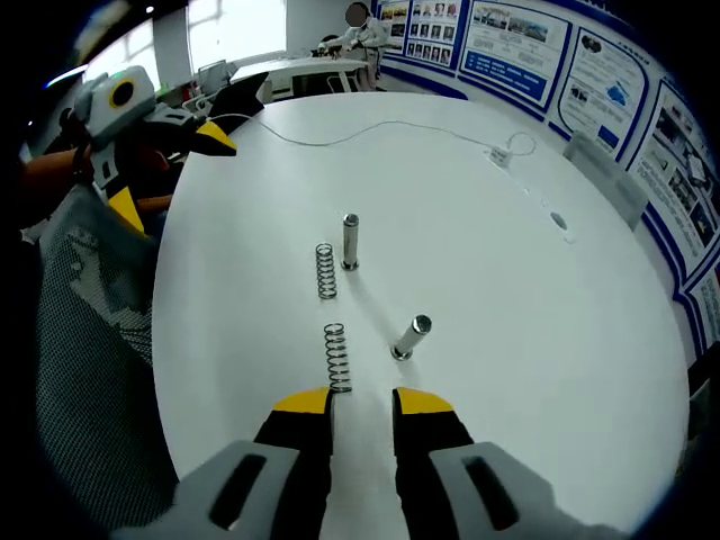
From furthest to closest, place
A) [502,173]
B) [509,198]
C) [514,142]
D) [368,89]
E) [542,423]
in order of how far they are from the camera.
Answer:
[368,89], [514,142], [502,173], [509,198], [542,423]

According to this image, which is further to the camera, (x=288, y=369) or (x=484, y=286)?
(x=484, y=286)

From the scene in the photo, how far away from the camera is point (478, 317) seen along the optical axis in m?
0.199

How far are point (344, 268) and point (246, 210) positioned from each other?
5.85 inches

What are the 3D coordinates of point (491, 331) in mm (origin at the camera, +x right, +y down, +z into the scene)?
(116, 49, 192)

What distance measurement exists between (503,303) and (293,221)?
9.40 inches

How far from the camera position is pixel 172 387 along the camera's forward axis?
0.459 feet

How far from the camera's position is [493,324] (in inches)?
7.69

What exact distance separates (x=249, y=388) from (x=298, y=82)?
340.7 cm

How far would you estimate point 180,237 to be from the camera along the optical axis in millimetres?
229

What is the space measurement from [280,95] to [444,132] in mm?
4070

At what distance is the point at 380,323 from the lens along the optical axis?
191mm

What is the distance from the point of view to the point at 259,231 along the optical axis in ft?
0.783

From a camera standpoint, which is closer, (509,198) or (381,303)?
(381,303)

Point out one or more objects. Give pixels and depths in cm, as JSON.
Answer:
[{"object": "spring", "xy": [334, 358], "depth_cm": 17.3}]

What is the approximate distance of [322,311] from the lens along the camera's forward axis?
194 millimetres

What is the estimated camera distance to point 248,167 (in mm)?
314

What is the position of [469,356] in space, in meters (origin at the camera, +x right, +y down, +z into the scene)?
(0.089, 0.066, 0.179)
